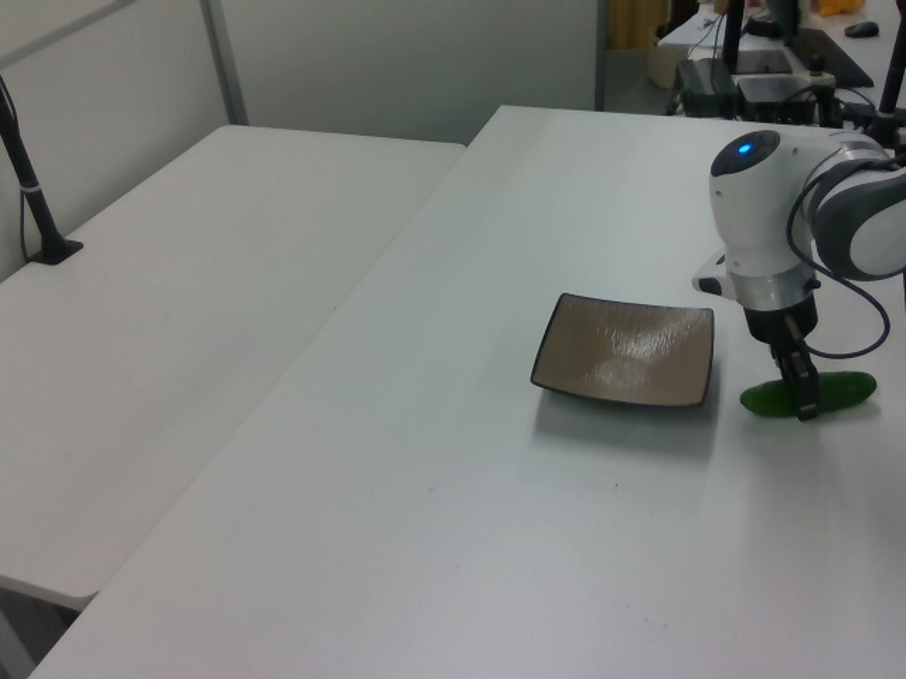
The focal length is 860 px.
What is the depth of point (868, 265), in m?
0.795
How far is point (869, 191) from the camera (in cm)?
78.4
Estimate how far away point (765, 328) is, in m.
0.965
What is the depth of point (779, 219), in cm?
86.9
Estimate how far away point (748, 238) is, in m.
0.886
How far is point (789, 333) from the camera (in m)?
0.956
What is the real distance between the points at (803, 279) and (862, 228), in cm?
14.1
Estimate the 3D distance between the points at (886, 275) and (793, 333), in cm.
16.4
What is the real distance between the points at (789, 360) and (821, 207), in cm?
21.3
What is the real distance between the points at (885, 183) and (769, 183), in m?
0.106
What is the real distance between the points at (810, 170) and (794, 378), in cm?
23.3
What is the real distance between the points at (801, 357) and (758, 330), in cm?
5.7
